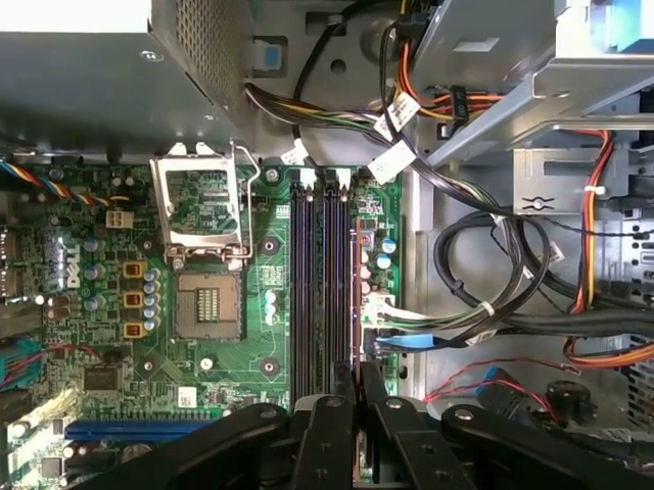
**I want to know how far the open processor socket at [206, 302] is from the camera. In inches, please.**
Its depth is about 9.8 inches.

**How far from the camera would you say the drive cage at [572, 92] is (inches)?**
About 5.0 inches.

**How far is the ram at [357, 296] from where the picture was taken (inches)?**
Roughly 9.4 inches from the viewpoint.

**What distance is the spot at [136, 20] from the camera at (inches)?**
Looks like 4.1 inches.

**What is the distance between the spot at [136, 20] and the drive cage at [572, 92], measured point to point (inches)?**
That's roughly 5.1 inches.

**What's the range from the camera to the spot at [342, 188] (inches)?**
About 9.3 inches from the camera.

